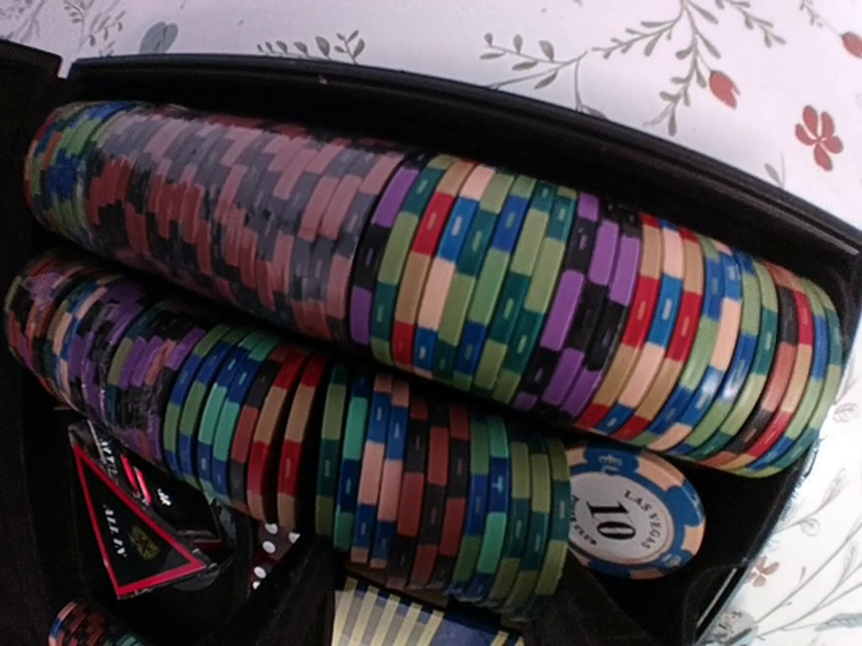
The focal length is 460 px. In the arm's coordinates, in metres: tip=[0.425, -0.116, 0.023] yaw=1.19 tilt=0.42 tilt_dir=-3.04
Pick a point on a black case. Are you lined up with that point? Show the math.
Black case: pixel (558, 144)
Where the gripper would land: (428, 548)
Gap right in the image ~ 0.025 m
Gap up in the image ~ 0.082 m
Image right, in the arm's axes = (cos(yaw), sin(yaw)) = (cos(1.19), sin(1.19)) = (0.372, 0.928)
Image up, in the arm's axes = (-sin(yaw), cos(yaw)) = (-0.928, 0.372)
Move = gap right * image right + gap up * image up = 0.025 * (0.372, 0.928) + 0.082 * (-0.928, 0.372) = (-0.067, 0.054) m
Target = tip + move = (0.425, -0.116) + (-0.067, 0.054) = (0.358, -0.062) m
Distance to move = sqrt((-0.067)**2 + 0.054**2) = 0.086 m
Lined up (within 0.02 m)? 0.086 >= 0.02, so no
